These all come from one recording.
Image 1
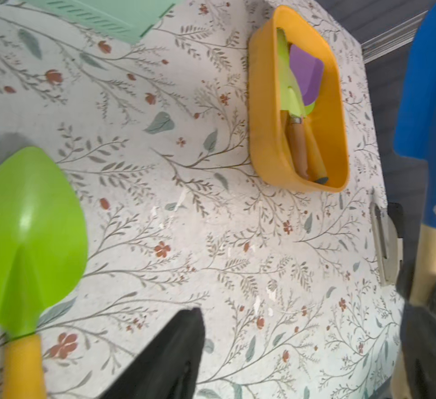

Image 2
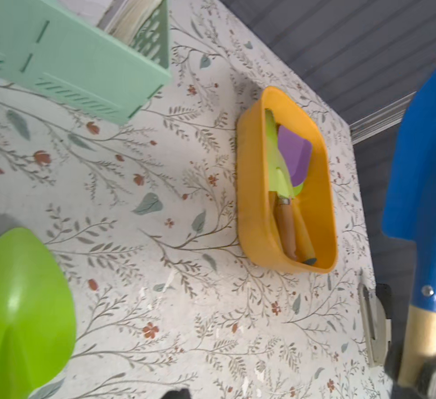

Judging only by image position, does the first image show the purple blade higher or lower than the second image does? higher
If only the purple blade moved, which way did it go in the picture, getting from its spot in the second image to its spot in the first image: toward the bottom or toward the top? toward the top
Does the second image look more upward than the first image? yes
